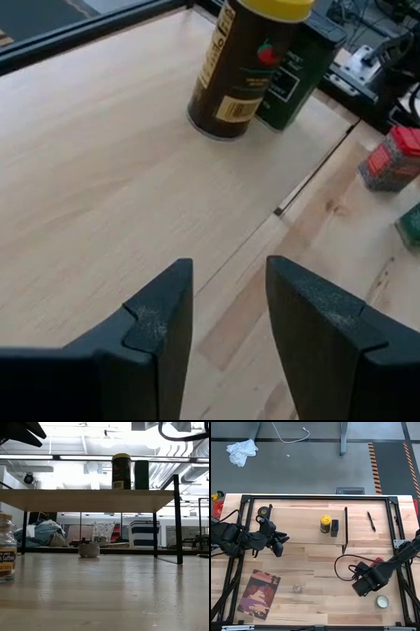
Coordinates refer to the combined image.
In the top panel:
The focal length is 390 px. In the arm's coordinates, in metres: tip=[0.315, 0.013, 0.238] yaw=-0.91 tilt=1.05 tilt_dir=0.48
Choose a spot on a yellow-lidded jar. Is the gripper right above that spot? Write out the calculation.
Yellow-lidded jar: pixel (247, 58)
Going straight down, the gripper lands at: (148, 371)
Offset right in the picture ≈ 0.032 m
Offset up in the picture ≈ 0.167 m
Picture right, in the arm's axes = (cos(yaw), sin(yaw)) = (cos(-0.91), sin(-0.91)) = (0.614, -0.790)
Picture up, in the arm's axes = (-sin(yaw), cos(yaw)) = (0.790, 0.614)
Move = offset right · picture right + offset up · picture up = 0.032 · (0.614, -0.790) + 0.167 · (0.790, 0.614) = (0.152, 0.077) m
Target = tip + move = (0.315, 0.013) + (0.152, 0.077) = (0.467, 0.090) m
Length of the move = √(0.152² + 0.077²) = 0.170 m
Lined up (within 0.02 m)? 0.170 ≥ 0.02, so no
